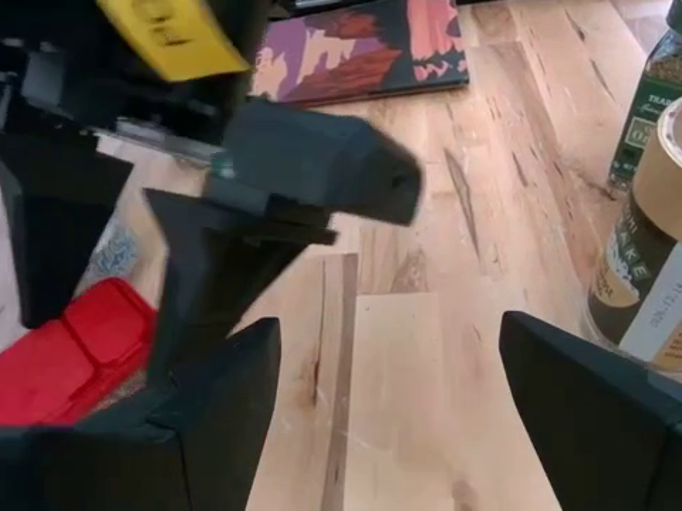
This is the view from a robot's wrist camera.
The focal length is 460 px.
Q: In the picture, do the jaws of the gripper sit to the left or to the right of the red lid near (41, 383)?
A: Right.
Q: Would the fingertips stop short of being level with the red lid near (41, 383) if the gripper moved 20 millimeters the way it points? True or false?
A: True.
